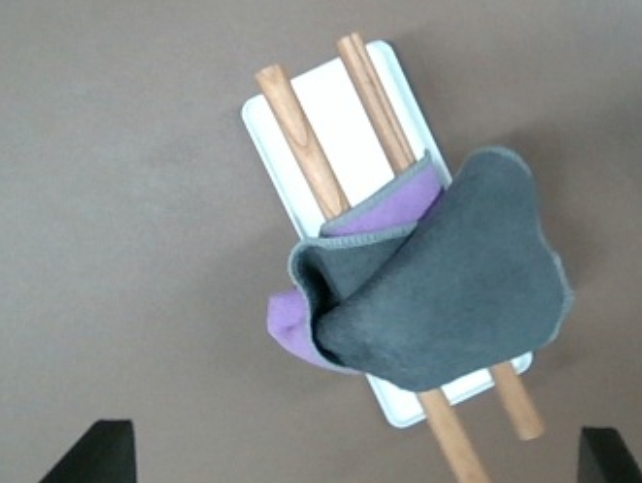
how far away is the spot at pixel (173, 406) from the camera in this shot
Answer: roughly 0.524 m
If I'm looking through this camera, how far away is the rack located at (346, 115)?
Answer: roughly 0.482 m
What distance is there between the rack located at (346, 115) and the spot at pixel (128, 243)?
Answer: roughly 0.165 m
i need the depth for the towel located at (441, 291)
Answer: roughly 0.367 m
